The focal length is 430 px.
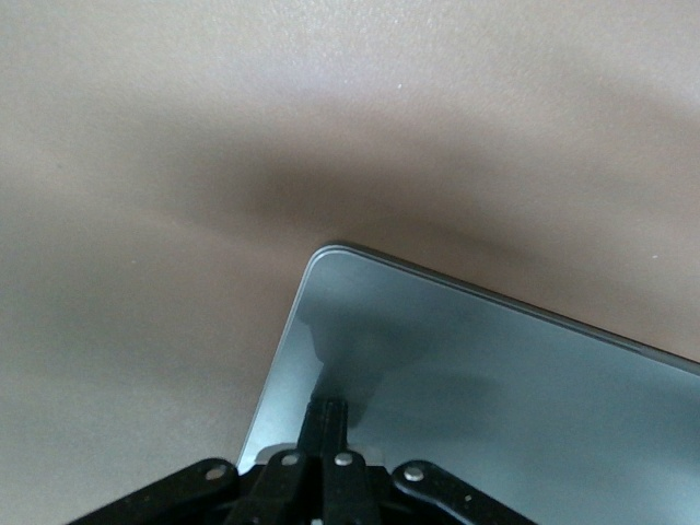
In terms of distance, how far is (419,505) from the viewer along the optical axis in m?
0.101

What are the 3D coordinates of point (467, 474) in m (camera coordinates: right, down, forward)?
(0.050, 0.091, 0.185)

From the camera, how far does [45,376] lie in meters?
0.164

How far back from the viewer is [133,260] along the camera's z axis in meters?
0.145

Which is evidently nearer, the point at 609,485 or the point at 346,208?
the point at 346,208

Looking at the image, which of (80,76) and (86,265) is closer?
(80,76)

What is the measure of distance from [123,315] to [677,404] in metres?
0.220

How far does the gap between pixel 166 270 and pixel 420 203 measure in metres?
0.090

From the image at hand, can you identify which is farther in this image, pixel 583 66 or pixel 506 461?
pixel 506 461

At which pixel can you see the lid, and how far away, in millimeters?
(492, 394), 167 millimeters

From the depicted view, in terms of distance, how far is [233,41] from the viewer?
0.388ft

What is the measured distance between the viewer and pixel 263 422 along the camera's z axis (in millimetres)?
172

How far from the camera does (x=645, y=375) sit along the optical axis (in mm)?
165

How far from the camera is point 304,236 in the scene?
14.3 centimetres

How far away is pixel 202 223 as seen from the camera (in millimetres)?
140

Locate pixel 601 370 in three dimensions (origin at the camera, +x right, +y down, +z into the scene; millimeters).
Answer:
(96, 40, 164)

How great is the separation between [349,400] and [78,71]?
0.142 m

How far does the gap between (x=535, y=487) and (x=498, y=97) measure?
16.7 cm
